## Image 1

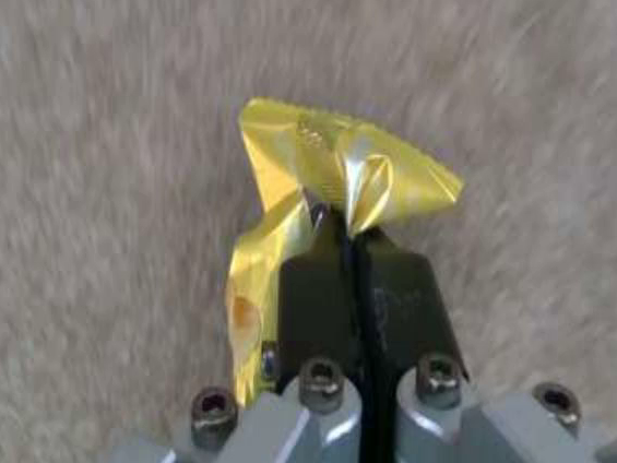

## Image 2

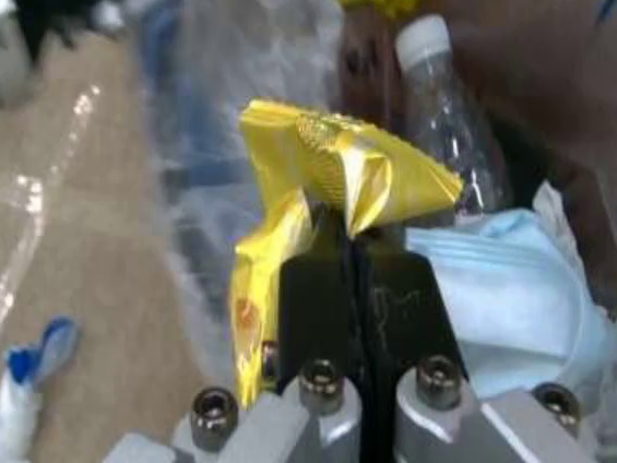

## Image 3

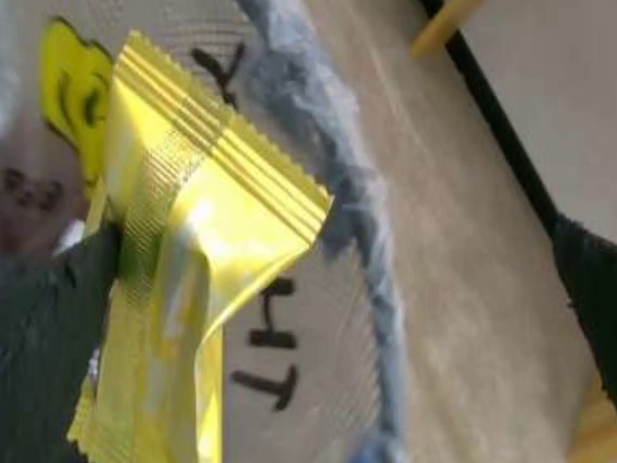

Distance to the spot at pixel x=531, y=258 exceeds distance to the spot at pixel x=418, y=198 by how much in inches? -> 9.6
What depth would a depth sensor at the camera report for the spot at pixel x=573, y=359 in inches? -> 47.6
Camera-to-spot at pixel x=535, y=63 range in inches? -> 54.7
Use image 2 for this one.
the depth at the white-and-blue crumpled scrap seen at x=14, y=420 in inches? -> 24.0
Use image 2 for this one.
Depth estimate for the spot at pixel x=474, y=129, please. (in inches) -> 12.3
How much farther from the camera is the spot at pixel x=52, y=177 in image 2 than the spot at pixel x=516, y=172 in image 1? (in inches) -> 26.4
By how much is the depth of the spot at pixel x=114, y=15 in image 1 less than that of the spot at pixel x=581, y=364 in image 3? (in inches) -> 42.2
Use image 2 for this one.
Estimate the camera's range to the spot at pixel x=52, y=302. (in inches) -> 28.2
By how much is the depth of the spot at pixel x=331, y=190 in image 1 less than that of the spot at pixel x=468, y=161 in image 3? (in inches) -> 44.7
